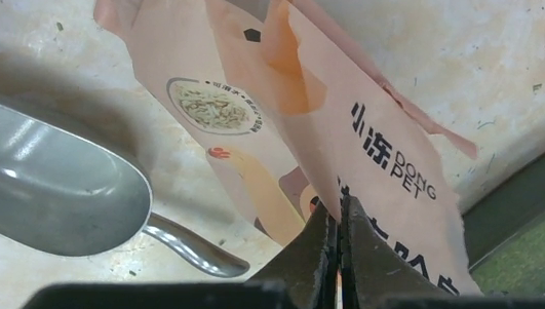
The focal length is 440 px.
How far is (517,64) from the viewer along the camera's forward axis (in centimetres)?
36.0

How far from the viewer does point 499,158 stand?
42.5 cm

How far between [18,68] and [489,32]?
32.2cm

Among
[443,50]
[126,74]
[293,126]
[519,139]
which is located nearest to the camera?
[293,126]

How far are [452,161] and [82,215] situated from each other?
1.020ft

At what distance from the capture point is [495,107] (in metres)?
0.381

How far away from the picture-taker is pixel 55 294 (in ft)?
0.121

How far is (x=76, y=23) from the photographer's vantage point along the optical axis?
0.257 metres

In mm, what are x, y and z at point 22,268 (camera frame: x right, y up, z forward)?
(-173, -80, 340)

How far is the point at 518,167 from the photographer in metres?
0.442

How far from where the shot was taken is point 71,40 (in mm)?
261

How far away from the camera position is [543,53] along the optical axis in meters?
0.361

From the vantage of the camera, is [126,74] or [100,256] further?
[100,256]

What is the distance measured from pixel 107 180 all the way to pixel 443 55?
26.2 cm

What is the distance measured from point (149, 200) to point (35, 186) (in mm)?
74

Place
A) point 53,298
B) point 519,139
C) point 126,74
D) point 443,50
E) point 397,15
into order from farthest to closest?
point 519,139, point 443,50, point 397,15, point 126,74, point 53,298

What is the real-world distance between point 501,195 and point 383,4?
0.261 meters

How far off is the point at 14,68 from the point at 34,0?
1.59 inches

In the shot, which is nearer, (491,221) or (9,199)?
(9,199)

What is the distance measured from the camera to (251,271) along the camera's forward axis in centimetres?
41.0

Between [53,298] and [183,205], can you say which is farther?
[183,205]

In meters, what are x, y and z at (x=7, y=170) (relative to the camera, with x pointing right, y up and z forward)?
(-0.157, -0.010, 0.292)

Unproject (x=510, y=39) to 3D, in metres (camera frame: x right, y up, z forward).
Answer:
(0.198, 0.096, 0.342)
